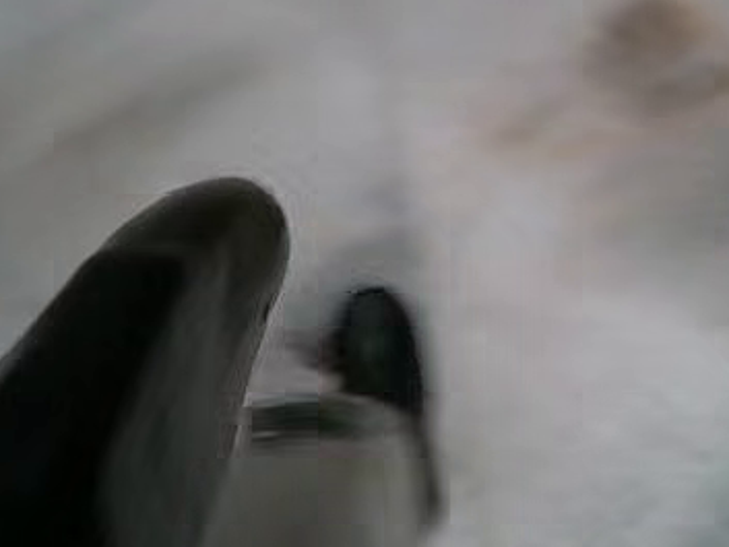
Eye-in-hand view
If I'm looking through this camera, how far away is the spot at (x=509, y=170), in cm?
Somewhere near 61.9 centimeters.
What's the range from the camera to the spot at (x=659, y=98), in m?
Approximately 0.613 meters.
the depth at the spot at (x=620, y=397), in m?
Close to 0.602 meters.
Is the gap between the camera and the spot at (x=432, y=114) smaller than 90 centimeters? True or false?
true
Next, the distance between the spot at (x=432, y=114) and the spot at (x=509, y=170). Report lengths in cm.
roughly 7.2 centimeters
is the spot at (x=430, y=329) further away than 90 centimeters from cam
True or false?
false
